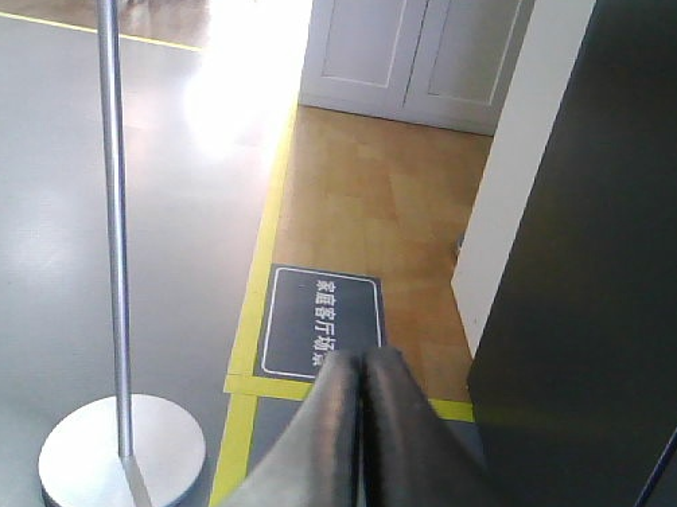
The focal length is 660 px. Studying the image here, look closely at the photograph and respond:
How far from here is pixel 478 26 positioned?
9.393 ft

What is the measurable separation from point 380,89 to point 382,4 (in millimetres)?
379

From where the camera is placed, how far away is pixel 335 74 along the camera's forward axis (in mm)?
2983

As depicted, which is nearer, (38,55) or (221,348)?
(221,348)

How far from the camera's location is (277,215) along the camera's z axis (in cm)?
211.9

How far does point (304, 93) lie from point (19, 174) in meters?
1.33

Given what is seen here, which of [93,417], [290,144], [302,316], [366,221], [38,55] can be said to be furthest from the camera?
[38,55]

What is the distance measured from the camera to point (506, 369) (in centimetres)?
129.8

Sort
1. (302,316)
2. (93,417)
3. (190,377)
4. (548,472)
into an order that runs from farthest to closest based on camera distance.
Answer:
(302,316), (190,377), (93,417), (548,472)

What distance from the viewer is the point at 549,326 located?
43.63 inches

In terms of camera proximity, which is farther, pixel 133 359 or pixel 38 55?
pixel 38 55

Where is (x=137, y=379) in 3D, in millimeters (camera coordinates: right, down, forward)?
(-422, 265, 1440)

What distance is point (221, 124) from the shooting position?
268.5cm

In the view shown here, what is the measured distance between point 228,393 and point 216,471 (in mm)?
197

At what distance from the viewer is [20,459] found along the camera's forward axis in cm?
124.3

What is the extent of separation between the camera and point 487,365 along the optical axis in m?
1.41

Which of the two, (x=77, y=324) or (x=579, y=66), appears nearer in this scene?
(x=579, y=66)

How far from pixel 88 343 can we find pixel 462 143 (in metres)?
1.93

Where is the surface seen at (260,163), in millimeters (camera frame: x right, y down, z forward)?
(-287, -331, 2426)

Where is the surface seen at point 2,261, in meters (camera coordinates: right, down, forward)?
(-0.847, 0.018, 1.717)

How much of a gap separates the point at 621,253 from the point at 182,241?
131.1 centimetres

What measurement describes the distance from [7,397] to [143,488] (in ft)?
1.26

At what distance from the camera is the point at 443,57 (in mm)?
2936
